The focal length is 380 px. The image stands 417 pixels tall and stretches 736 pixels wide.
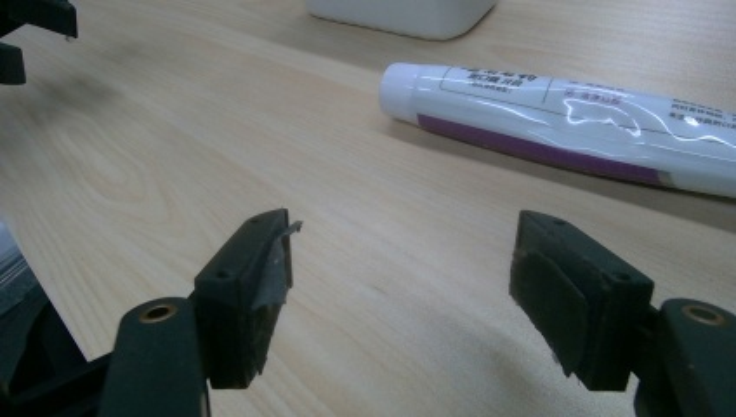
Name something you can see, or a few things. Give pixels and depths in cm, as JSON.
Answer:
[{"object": "tube", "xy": [573, 119], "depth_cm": 14.8}]

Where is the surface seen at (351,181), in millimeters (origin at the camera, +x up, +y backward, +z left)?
(13, -188, 8)

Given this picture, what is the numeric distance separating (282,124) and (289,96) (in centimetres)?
2.6

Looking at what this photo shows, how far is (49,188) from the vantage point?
24.3 cm

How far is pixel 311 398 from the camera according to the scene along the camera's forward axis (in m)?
0.135

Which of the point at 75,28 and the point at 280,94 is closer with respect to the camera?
the point at 280,94

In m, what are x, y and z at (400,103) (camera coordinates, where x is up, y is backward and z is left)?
(0.051, -0.184, -0.016)

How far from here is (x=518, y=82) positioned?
0.159 m

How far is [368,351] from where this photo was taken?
0.458 feet

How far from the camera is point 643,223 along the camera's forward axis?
0.143 meters

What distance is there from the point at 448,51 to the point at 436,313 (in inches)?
6.51

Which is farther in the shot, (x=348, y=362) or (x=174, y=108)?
(x=174, y=108)

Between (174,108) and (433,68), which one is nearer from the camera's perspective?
(433,68)

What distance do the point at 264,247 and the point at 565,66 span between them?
19.6cm

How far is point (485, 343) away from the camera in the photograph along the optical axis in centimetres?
13.2

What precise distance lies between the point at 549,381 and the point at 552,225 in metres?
0.064

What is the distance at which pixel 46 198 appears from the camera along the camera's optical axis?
238 mm

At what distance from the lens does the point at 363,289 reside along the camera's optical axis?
0.154 meters
